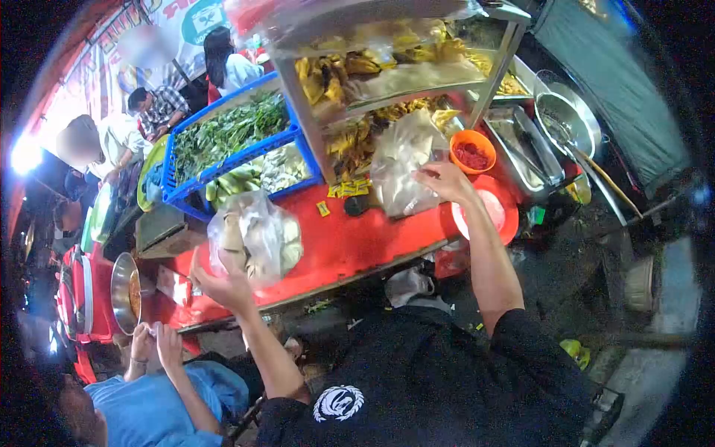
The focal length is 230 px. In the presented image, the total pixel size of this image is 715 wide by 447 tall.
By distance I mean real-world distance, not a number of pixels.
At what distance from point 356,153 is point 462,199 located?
1.105 feet

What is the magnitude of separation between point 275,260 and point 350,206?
24.6cm

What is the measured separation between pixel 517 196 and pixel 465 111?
14.45 inches

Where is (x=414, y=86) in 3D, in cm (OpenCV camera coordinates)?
(12.5, -33.4, 44.5)

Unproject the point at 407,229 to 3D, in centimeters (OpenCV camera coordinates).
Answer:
(12.9, -0.2, 62.6)

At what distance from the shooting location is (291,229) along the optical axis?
57.3 cm

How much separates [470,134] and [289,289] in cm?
73.0

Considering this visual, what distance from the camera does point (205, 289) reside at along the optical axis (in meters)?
0.338

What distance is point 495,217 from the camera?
58.0 centimetres

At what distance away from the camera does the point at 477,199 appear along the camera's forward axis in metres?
0.393

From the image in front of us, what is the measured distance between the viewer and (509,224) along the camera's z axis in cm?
58.1

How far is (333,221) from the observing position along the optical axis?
63.4 centimetres

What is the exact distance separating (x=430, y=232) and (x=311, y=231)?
0.333 meters

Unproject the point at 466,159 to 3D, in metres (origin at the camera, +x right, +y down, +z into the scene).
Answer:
(0.326, -0.221, 0.632)

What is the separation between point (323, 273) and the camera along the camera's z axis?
0.612 meters

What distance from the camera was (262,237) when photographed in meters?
0.480

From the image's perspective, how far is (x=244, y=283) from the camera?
1.145ft
